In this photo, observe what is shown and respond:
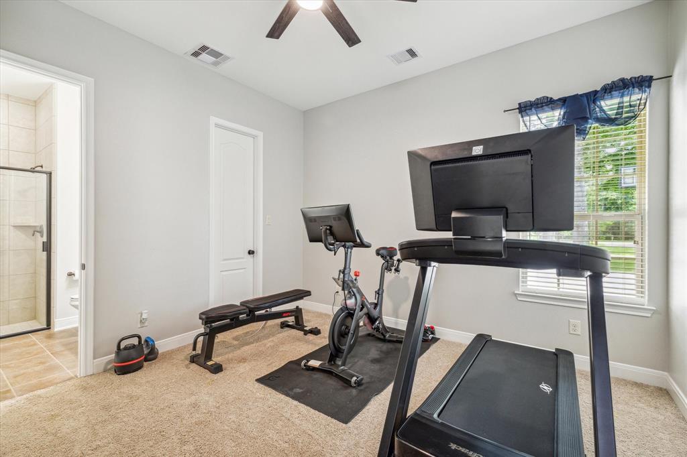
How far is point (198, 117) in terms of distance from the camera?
3352mm

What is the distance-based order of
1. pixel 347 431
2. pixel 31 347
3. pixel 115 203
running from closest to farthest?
1. pixel 347 431
2. pixel 115 203
3. pixel 31 347

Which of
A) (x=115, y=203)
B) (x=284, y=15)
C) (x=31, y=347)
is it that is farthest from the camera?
(x=31, y=347)

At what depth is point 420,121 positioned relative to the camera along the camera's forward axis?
11.8ft

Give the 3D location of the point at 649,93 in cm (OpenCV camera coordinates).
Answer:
(230, -102, 239)

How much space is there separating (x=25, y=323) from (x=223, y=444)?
3749mm

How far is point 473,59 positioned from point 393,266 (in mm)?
2287

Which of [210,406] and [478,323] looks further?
[478,323]

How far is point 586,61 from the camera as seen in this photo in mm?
2686

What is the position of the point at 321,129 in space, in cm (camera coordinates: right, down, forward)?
(-32, -141, 452)

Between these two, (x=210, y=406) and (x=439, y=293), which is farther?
(x=439, y=293)

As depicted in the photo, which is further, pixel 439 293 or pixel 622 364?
pixel 439 293

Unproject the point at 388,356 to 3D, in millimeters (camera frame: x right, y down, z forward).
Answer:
(416, 1181, 2922)

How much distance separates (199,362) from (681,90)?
4089 mm

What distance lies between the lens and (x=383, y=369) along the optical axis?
266cm

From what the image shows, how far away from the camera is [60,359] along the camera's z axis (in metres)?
2.90

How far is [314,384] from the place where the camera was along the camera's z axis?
2.39m

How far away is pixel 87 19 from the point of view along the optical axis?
2562 mm

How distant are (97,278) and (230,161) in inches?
71.3

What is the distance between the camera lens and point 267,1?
7.95 ft

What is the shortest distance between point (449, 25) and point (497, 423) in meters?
2.94

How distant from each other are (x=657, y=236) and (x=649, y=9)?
174cm

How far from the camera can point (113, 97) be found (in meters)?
2.70
